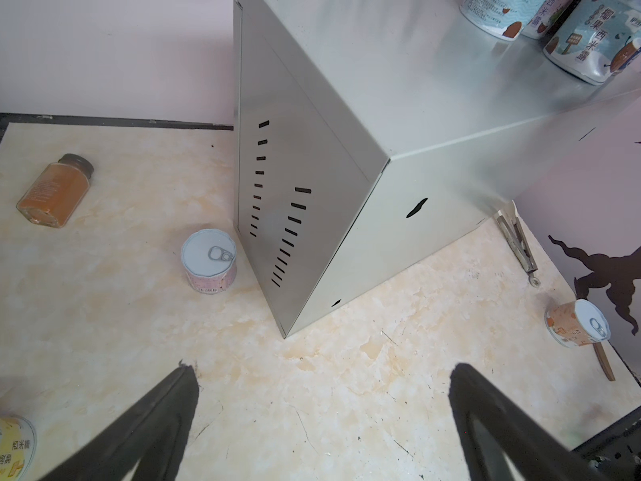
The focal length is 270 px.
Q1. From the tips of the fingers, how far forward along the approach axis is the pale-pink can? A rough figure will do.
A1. 10 inches.

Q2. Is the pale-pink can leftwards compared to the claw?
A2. Yes.

